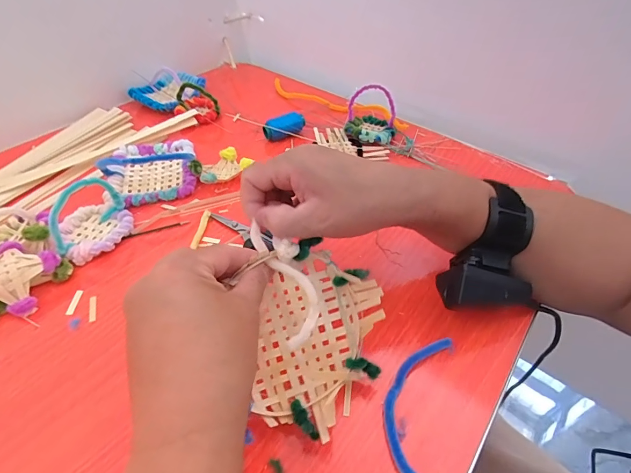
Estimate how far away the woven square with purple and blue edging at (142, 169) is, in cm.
41.9
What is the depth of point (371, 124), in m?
0.464
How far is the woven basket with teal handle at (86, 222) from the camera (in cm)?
35.2
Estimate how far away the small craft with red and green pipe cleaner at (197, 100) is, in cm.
52.5
